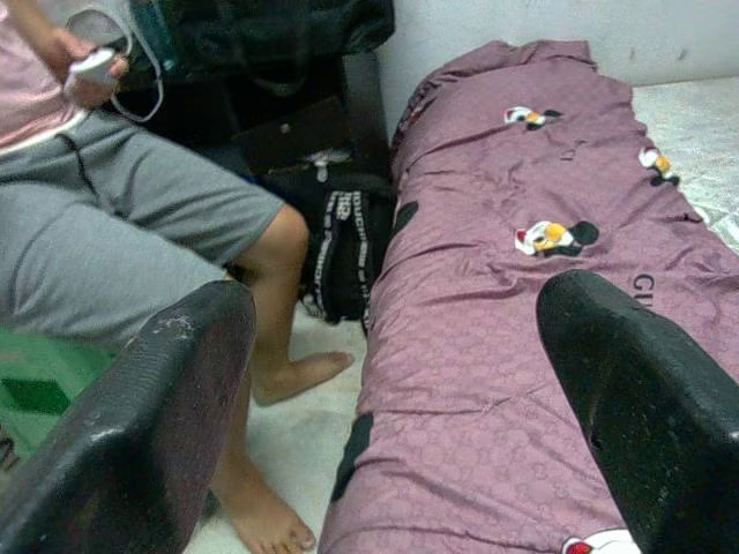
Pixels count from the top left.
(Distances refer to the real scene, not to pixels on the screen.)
straight-line distance point (325, 308) to point (119, 208) - 599 mm.
straight-line distance point (284, 208) to point (291, 316) - 229 mm.
straight-line distance point (397, 383) to point (79, 188) - 540 mm.
farther from lens, point (397, 383) or point (119, 208) - Point (119, 208).
point (284, 208) depth (from camera) - 826 mm.
point (291, 316) observed depth - 936 mm.
larger camera distance point (79, 188) or point (325, 308) - Point (325, 308).
point (649, 404) depth - 67 mm.
